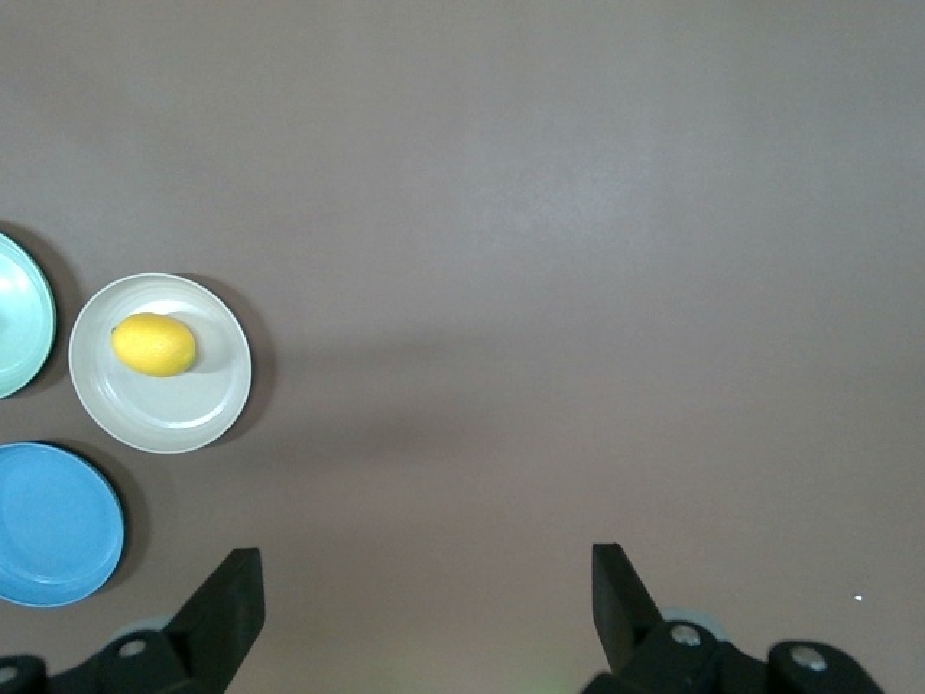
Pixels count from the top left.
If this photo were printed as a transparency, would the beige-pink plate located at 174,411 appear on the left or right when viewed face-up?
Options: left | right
left

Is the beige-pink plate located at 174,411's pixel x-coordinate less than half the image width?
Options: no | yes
yes

